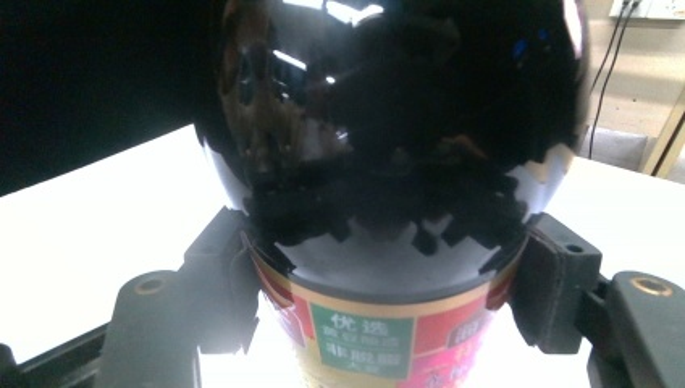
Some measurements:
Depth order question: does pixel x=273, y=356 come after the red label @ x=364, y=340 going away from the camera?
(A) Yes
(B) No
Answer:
(A) Yes
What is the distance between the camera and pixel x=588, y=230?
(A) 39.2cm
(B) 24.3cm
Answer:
(B) 24.3cm
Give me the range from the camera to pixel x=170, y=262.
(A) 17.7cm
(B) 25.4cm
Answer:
(B) 25.4cm
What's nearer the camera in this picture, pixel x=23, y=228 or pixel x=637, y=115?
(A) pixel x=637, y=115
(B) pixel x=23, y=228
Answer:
(B) pixel x=23, y=228
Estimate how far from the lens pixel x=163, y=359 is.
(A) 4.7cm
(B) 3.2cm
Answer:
(A) 4.7cm
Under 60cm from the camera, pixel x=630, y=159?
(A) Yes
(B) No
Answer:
(B) No
